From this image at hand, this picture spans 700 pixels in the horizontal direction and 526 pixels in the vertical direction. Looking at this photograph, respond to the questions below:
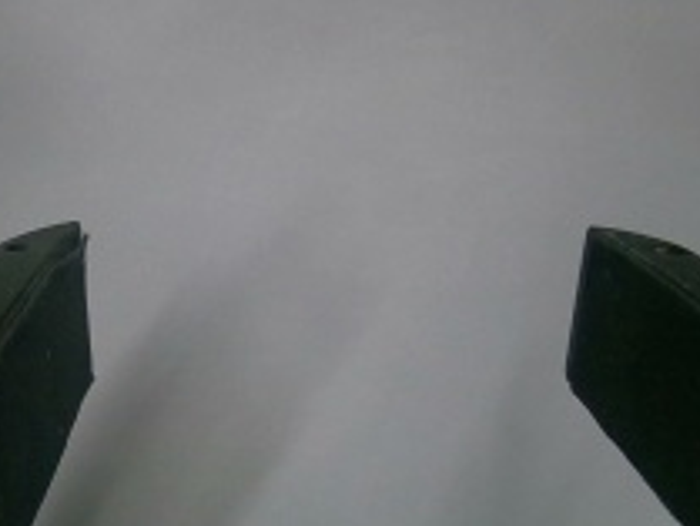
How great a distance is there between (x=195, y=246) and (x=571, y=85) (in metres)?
0.110

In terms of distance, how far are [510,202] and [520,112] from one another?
0.027m

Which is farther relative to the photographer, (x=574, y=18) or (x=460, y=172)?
(x=574, y=18)

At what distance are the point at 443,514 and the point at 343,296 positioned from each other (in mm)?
47

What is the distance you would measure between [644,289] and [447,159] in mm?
90

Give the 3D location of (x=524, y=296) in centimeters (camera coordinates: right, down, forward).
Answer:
(3.8, 0.7, 16.7)

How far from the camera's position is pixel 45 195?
5.49 inches

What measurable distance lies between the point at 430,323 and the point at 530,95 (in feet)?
0.233

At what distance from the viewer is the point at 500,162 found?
0.589 ft

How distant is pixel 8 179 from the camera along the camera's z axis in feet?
0.453

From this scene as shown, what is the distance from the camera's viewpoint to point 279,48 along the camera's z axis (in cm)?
17.2

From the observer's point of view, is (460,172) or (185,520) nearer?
(185,520)

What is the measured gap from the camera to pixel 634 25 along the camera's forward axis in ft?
0.701

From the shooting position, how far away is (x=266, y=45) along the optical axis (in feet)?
0.561

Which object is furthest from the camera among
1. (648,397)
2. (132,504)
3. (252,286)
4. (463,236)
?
(463,236)

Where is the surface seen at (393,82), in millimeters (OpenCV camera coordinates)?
(10, -44, 179)

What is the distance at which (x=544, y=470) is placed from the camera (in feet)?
0.500

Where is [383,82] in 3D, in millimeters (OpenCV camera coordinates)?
(8, -44, 178)

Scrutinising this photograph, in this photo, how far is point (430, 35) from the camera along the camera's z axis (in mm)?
188

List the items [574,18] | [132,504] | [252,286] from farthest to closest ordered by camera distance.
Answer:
1. [574,18]
2. [252,286]
3. [132,504]

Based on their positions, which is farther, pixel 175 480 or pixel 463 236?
pixel 463 236

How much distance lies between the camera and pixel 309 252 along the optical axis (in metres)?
0.154

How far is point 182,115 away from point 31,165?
0.034 meters
